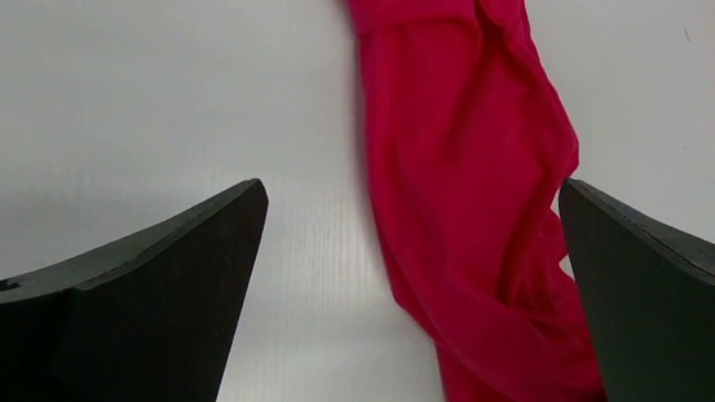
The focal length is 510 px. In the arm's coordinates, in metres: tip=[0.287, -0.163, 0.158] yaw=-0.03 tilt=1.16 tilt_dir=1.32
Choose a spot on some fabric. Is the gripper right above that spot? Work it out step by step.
Fabric: at (472, 142)
Where the gripper would land: (292, 214)
Offset right in the image ≈ 0.104 m
Offset up in the image ≈ 0.045 m
Image right, in the arm's axes = (cos(yaw), sin(yaw)) = (cos(-0.03), sin(-0.03)) = (1.000, -0.030)
Image up, in the arm's axes = (-sin(yaw), cos(yaw)) = (0.030, 1.000)
Move = offset right · image right + offset up · image up = 0.104 · (1.000, -0.030) + 0.045 · (0.030, 1.000) = (0.105, 0.042) m
New position = tip + move = (0.287, -0.163) + (0.105, 0.042) = (0.392, -0.121) m
Distance to move = √(0.105² + 0.042²) = 0.113 m
Lined up (within 0.02 m)? 0.113 ≥ 0.02, so no
